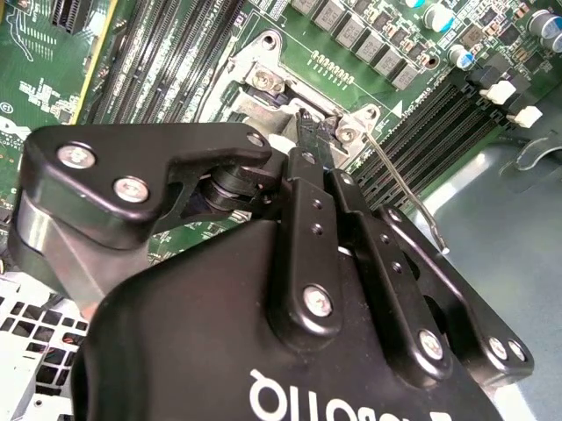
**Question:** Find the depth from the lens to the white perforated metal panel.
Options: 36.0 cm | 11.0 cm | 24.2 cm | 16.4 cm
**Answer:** 24.2 cm

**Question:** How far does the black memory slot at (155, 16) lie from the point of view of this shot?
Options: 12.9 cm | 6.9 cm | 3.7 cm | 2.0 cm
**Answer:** 12.9 cm

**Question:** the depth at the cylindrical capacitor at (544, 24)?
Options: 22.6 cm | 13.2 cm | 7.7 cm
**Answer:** 13.2 cm

